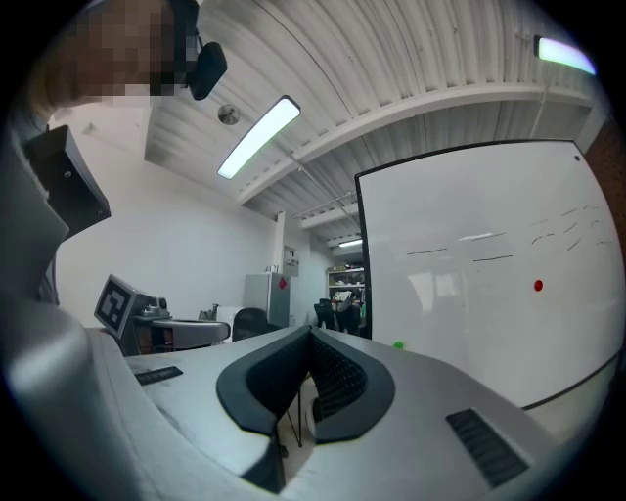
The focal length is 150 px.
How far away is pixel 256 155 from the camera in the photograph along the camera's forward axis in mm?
1937

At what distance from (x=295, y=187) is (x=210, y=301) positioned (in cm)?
252.6

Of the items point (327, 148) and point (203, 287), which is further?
point (203, 287)

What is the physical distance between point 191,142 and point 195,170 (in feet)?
2.025

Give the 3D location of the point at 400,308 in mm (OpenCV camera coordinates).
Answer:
(279, 186, 407)

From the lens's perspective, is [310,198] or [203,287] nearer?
[203,287]

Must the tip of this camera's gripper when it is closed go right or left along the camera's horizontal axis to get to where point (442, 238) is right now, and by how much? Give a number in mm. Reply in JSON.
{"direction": "right", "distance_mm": 423}

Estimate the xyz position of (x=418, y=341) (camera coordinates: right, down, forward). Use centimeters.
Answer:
(31.9, 27.8, 34.5)

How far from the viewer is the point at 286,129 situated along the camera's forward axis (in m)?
1.570

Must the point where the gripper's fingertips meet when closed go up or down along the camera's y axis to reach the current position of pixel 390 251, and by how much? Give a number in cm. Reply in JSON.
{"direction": "up", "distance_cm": 4.5}

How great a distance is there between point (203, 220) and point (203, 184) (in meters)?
0.829

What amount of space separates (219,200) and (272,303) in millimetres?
2131

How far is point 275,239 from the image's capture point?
3401 mm

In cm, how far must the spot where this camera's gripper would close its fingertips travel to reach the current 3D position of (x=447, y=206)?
57.7

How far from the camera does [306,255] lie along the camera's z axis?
387.0cm

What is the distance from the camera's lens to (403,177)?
501 mm

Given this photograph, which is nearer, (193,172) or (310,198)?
(193,172)

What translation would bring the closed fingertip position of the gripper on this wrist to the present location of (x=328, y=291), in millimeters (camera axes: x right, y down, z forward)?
(504, 1213, 4293)

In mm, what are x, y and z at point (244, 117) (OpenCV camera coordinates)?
(-712, -1386, 1168)

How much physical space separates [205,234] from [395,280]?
2.720 m

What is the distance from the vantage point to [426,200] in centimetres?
43.2

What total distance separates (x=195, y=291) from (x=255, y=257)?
1297 mm

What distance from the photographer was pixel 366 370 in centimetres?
6.7

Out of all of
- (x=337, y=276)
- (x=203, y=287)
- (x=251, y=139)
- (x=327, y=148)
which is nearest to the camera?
(x=251, y=139)

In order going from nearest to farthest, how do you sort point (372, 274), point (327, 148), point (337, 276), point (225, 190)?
point (372, 274), point (327, 148), point (225, 190), point (337, 276)

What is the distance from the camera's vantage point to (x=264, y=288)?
2.270 m

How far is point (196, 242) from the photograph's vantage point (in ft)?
6.679
